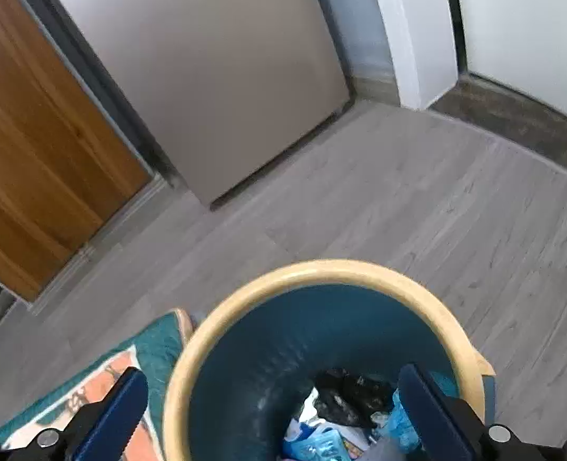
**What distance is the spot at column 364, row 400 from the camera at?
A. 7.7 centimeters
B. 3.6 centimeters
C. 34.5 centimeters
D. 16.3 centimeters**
C

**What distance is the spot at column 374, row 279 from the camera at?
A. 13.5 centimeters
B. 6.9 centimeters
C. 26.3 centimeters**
C

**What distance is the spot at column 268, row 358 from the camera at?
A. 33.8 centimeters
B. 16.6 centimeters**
A

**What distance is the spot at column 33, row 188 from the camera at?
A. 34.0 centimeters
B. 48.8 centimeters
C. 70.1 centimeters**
C

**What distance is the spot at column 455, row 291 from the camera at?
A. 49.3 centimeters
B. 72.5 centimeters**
A

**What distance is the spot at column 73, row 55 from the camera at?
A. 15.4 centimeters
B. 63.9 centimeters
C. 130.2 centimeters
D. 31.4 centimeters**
B

